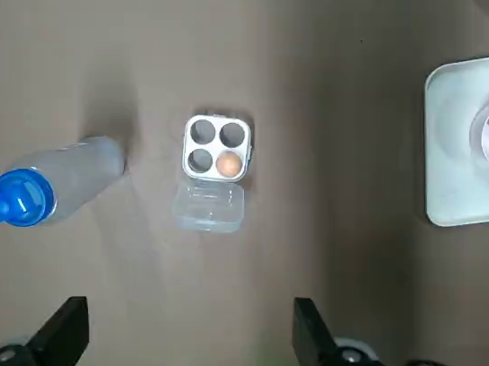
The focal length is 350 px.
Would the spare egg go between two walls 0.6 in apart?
No
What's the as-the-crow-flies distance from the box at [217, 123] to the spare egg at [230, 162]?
Around 2.6 in
